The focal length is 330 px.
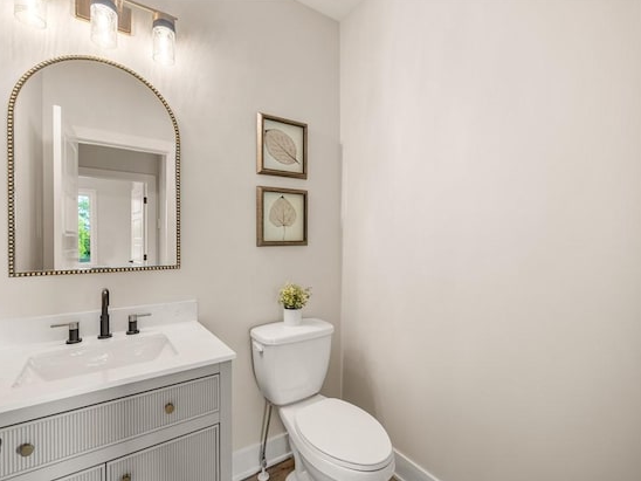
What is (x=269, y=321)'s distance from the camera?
1827 millimetres

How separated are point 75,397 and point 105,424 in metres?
0.13

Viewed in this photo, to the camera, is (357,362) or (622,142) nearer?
(622,142)

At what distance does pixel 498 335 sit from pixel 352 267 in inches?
34.6

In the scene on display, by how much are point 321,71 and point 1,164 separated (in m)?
1.64

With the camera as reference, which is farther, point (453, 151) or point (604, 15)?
point (453, 151)

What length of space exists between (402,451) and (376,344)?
54 centimetres

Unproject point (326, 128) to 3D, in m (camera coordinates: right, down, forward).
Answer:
(0.03, -0.69, 2.07)

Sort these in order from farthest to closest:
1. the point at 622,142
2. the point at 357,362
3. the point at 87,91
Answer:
the point at 357,362
the point at 87,91
the point at 622,142

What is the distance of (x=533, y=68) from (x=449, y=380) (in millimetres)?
1317

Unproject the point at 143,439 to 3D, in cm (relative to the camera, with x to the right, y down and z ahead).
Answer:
(-55, 62, 100)

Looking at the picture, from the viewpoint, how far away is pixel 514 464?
134 cm

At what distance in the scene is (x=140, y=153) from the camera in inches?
56.6

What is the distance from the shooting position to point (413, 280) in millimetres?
1699

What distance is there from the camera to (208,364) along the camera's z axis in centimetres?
111

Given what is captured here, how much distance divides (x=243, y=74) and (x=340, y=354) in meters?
1.73

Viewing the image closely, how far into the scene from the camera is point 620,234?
1.09 m

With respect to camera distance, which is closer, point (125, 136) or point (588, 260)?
point (588, 260)

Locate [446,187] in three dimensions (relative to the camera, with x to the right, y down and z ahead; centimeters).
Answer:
(57, -24, 155)

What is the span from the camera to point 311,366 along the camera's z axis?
5.57 feet

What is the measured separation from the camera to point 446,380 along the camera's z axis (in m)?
1.56

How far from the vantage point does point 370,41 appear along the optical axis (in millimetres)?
1928

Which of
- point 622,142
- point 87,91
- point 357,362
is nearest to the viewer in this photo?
point 622,142
